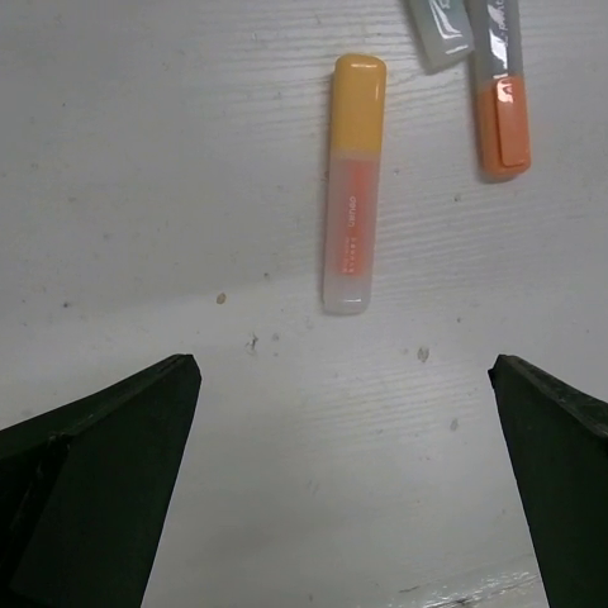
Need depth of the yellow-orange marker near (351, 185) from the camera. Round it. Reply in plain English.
The depth of the yellow-orange marker near (351, 185) is 23 cm.
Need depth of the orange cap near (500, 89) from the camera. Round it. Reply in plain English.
The depth of the orange cap near (500, 89) is 23 cm.
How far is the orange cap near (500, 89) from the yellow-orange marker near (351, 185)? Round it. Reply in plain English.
The distance from the orange cap near (500, 89) to the yellow-orange marker near (351, 185) is 9 cm.
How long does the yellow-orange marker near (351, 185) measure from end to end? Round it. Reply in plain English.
The actual length of the yellow-orange marker near (351, 185) is close to 12 cm.
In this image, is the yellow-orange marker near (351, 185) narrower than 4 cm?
Yes
